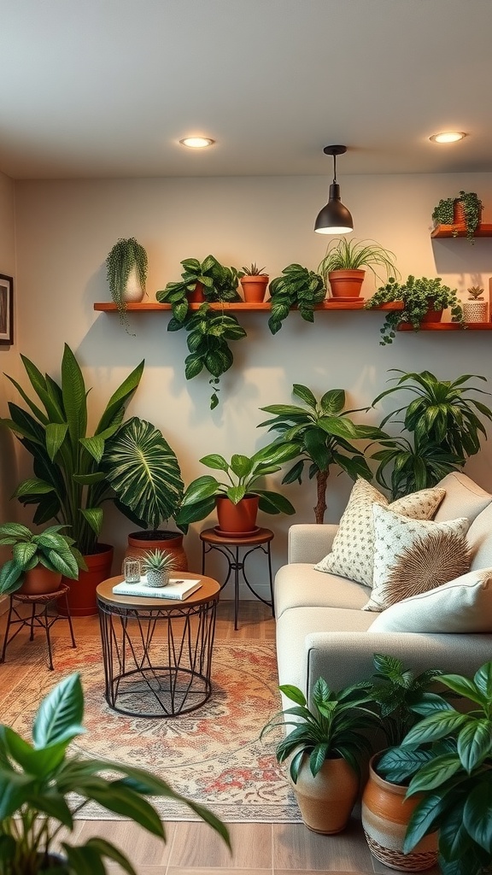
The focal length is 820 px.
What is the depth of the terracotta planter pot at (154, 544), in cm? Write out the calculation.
Edge pixels: (125, 550), (187, 560)
Physical span ≈ 34.9 cm
Span in the image = sqrt((187 - 125)^2 + (560 - 550)^2) = 63 px
Distance = focal length * physical span / span in the image = 820 * 34.9 / 63 = 454.3 cm
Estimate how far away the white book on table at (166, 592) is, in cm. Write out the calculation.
Edge pixels: (113, 586), (194, 592)
Physical span ≈ 32.4 cm
Span in the image = sqrt((194 - 113)^2 + (592 - 586)^2) = 81 px
Distance = focal length * physical span / span in the image = 820 * 32.4 / 81 = 328.0 cm
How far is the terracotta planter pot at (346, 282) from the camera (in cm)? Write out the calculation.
Edge pixels: (328, 278), (364, 278)
Physical span ≈ 20.0 cm
Span in the image = 364 - 328 = 36 px
Distance = focal length * physical span / span in the image = 820 * 20.0 / 36 = 455.6 cm
